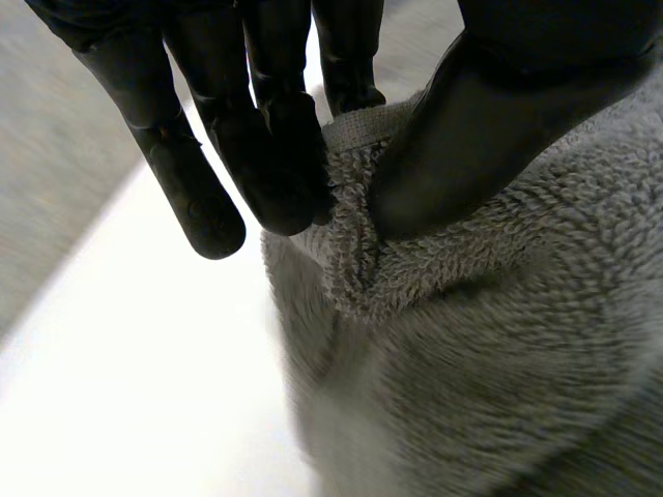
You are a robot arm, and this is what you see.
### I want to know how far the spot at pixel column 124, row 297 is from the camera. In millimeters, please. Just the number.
405

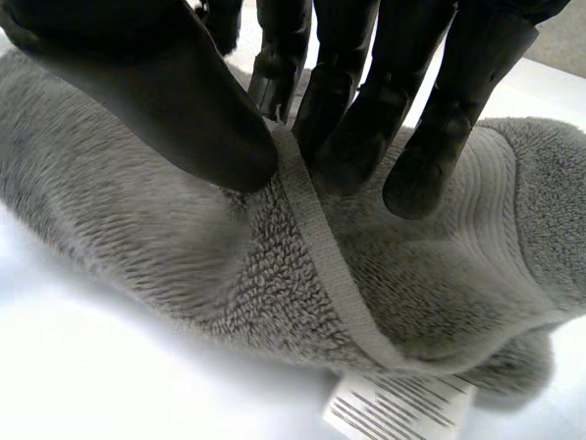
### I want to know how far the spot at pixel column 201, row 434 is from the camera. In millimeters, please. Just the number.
218

